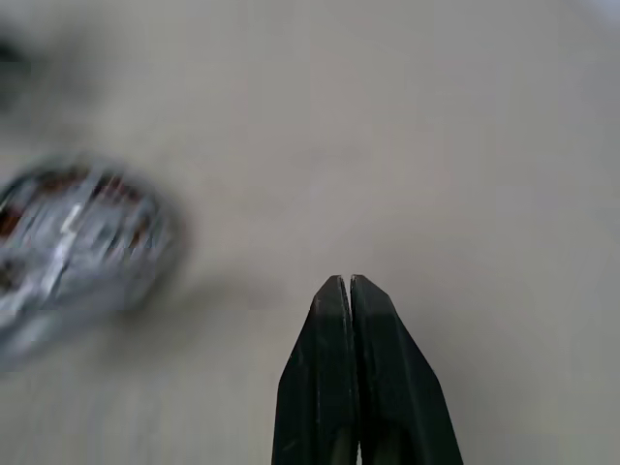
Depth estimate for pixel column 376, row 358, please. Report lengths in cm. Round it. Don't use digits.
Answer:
seven centimetres
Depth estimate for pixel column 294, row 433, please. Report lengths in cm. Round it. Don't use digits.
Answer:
six centimetres
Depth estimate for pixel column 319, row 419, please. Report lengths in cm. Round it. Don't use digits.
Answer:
six centimetres
